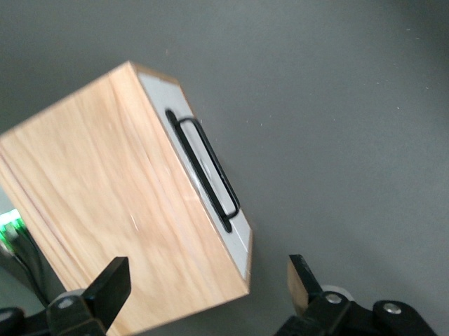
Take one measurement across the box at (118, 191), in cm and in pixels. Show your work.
True size: about 34.7 cm
Edges: (70, 95), (181, 317)
Size in the image = sqrt((181 - 70)^2 + (317 - 95)^2) = 248 px
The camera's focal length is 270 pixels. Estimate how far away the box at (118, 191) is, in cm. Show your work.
Depth = focal length * true size / size in the image = 270 * 34.7 / 248 = 37.8 cm
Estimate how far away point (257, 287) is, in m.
0.611
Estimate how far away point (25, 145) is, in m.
0.367
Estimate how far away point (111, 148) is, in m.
0.353
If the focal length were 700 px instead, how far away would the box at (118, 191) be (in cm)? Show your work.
Depth = focal length * true size / size in the image = 700 * 34.7 / 248 = 97.9 cm
